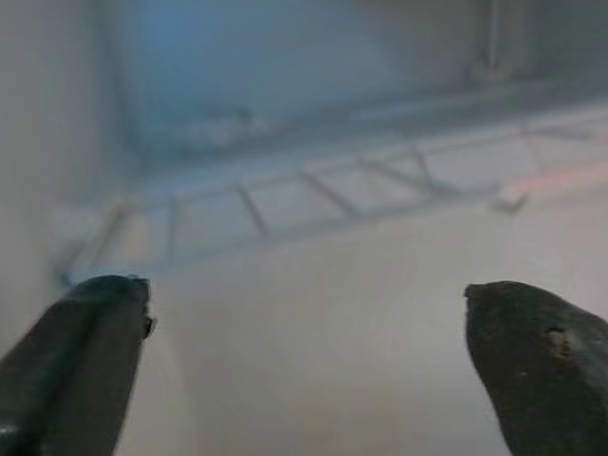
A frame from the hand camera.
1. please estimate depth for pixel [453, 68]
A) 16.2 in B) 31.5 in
A
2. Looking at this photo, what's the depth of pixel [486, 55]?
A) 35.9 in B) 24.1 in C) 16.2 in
C
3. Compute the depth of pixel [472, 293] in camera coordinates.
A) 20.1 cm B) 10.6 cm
B
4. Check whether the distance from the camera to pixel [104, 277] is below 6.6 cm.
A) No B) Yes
A
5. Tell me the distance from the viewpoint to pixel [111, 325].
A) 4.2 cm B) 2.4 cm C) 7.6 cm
C
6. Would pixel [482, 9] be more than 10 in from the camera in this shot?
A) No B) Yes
B
